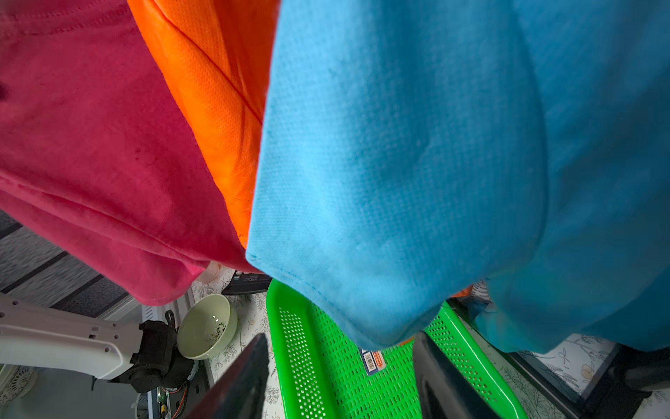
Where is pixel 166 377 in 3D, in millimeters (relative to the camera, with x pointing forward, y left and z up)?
(417, 306, -276)

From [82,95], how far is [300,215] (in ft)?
0.646

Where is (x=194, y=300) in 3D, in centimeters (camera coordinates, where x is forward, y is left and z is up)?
(58.2, 35.8, -20.8)

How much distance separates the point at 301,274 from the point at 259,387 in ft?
0.139

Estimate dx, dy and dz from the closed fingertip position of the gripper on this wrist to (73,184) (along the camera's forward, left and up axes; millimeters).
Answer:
(71, 188, 68)

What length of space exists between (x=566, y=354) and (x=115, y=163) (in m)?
0.587

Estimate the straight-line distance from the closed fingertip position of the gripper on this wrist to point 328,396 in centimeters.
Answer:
36.5

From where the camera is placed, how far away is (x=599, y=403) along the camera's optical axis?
28.9cm

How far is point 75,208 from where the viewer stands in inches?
6.52

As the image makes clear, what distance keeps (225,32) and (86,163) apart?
159mm

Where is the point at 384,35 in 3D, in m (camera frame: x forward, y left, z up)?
(0.045, -0.009, 0.031)

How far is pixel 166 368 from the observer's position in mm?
405

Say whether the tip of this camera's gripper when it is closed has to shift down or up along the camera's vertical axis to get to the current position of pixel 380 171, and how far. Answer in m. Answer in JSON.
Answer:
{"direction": "up", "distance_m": 0.060}

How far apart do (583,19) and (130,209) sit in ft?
0.839

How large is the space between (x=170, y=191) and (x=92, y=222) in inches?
2.04

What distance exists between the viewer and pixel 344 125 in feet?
0.174

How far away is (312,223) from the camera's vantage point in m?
0.082

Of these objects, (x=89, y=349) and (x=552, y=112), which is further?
(x=89, y=349)

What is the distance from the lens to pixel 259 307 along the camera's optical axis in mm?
521

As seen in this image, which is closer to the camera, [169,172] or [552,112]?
[552,112]

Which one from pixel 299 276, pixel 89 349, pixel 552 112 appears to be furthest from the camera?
pixel 89 349

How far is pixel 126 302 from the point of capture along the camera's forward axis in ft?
2.101

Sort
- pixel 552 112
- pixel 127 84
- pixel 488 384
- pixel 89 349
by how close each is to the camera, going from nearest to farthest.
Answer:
pixel 552 112, pixel 127 84, pixel 488 384, pixel 89 349

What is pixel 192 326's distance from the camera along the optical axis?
482 millimetres

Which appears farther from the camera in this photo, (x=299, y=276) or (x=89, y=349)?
(x=89, y=349)

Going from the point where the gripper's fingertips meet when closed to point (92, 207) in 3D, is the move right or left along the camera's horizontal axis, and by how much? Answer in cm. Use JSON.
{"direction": "left", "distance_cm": 17.9}

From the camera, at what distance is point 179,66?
3.84 inches
